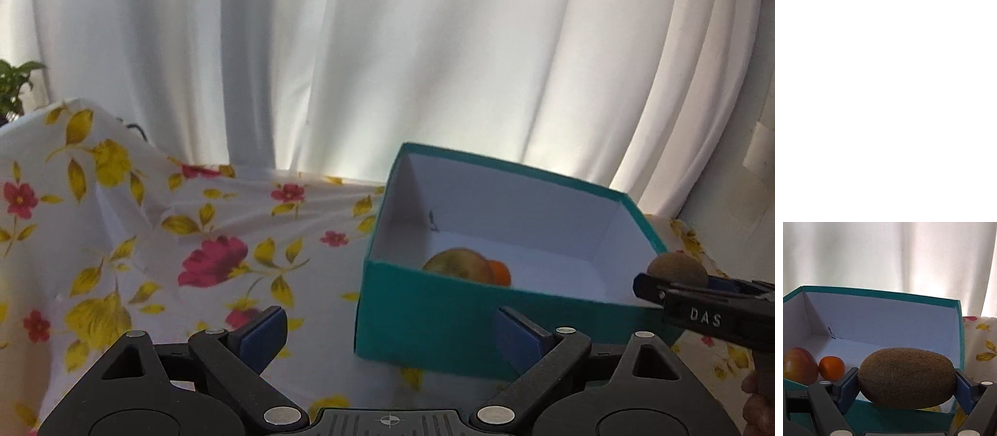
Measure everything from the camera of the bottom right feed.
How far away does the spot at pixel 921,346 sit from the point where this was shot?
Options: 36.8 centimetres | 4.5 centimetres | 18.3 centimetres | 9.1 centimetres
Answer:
36.8 centimetres
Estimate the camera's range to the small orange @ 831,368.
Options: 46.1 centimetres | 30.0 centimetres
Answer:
30.0 centimetres
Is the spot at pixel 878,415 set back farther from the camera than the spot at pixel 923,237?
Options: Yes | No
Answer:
No
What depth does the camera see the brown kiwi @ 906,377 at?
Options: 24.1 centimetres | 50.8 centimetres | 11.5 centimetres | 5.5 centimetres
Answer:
11.5 centimetres
